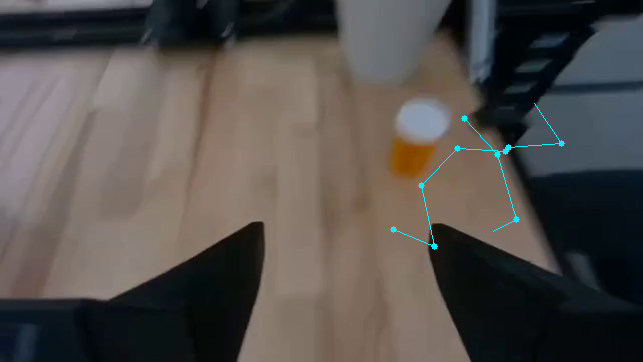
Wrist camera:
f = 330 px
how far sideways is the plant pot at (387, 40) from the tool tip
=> Just about 5.6 centimeters to the right.
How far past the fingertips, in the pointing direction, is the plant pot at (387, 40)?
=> The plant pot at (387, 40) is 27.9 centimeters ahead.
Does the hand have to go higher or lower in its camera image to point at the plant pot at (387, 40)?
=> The gripper should go up.
